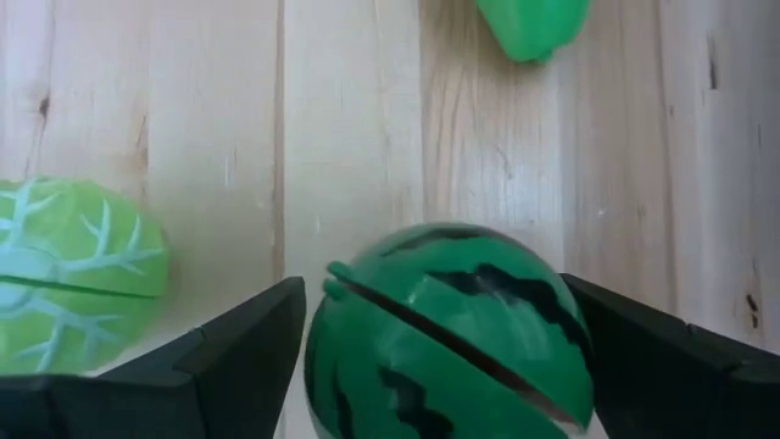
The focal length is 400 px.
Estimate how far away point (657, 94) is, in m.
0.122
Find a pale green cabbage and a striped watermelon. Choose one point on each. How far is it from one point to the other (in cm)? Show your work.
Pale green cabbage: at (61, 274), depth: about 8.2 cm
Striped watermelon: at (445, 335), depth: about 6.4 cm
Difference across the image: about 7.8 cm
Depth difference = 8.2 - 6.4 = 1.8 cm
Distance = sqrt(difference across the image^2 + depth difference^2) = sqrt(7.8^2 + 1.8^2) = 8.0 cm
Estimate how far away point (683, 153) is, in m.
0.121
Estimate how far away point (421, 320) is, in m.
0.065
